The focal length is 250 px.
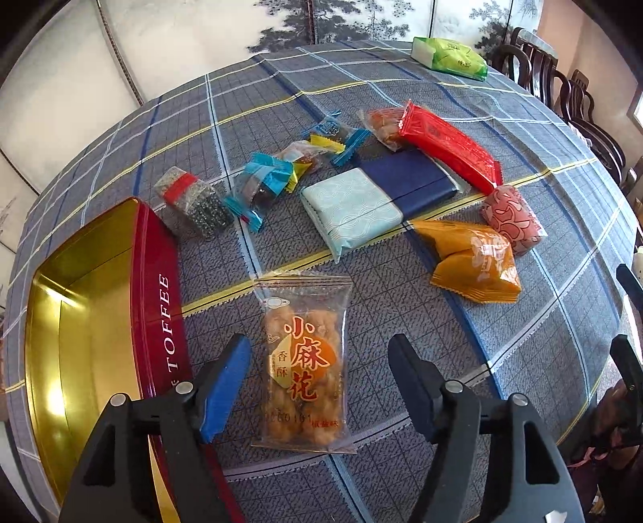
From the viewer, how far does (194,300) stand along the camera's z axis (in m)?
0.162

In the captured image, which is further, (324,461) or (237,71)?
(237,71)

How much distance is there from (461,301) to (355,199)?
10.5cm

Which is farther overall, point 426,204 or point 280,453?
point 426,204

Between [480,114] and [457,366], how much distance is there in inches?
13.96

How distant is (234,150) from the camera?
22.4 cm

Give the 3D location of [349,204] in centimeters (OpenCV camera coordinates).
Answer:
(2.1, -4.8, 16.6)

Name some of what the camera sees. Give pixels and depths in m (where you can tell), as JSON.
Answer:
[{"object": "tin", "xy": [161, 322], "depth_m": 0.126}, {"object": "table", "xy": [543, 362]}, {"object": "twist-snack packet", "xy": [306, 362]}]

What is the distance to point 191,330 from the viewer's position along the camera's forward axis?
153 millimetres

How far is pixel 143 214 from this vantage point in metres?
0.130

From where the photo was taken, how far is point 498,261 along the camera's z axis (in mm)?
125

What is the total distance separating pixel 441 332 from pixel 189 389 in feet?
0.485

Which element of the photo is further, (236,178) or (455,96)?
(455,96)

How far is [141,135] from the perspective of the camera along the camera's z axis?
0.269 meters

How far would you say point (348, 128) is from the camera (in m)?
0.205

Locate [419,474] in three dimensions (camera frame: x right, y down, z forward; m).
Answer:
(0.064, 0.130, 0.111)

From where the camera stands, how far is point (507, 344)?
139 millimetres

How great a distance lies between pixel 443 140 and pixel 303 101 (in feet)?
0.600
